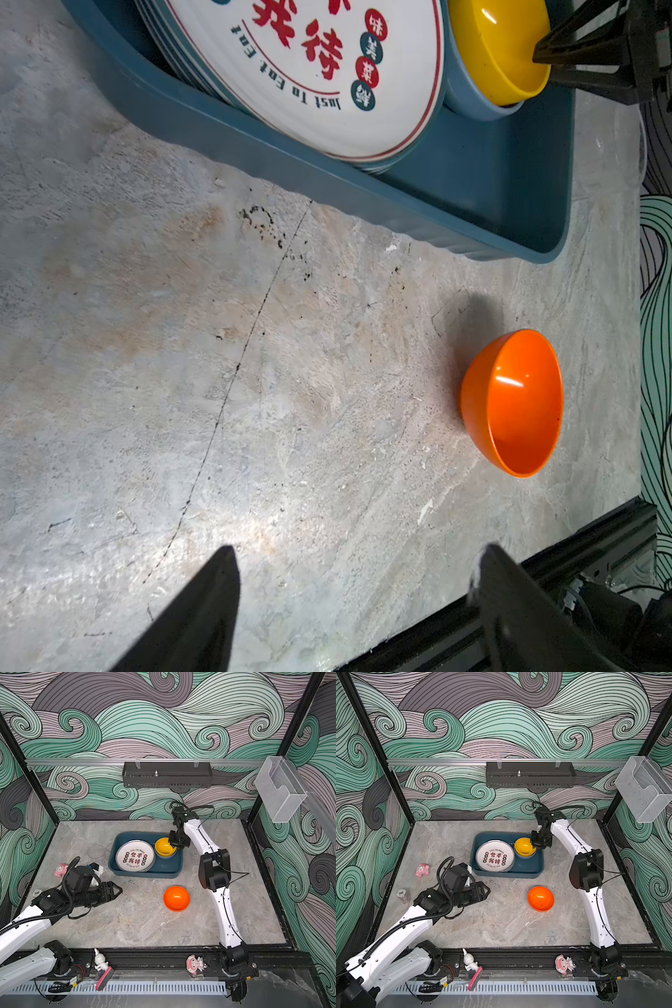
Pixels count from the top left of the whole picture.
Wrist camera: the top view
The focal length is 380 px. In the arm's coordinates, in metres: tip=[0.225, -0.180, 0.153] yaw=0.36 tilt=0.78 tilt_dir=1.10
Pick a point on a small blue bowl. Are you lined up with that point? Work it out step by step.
Small blue bowl: pixel (461, 95)
Spot straight below the gripper: (200, 450)
Error right in the picture ≈ 0.178 m
Error up in the picture ≈ 0.237 m
Picture right, in the arm's axes = (cos(yaw), sin(yaw)) = (cos(0.36), sin(0.36)) = (0.936, 0.352)
Picture up, in the arm's axes = (-sin(yaw), cos(yaw)) = (-0.352, 0.936)
Move = error right * picture right + error up * picture up = 0.178 * (0.936, 0.352) + 0.237 * (-0.352, 0.936) = (0.083, 0.284) m
Goal = tip + move = (0.225, -0.180) + (0.083, 0.284) = (0.308, 0.104) m
Distance to move = sqrt(0.083^2 + 0.284^2) = 0.296 m
Lined up (within 0.02 m)? 0.296 >= 0.02, so no
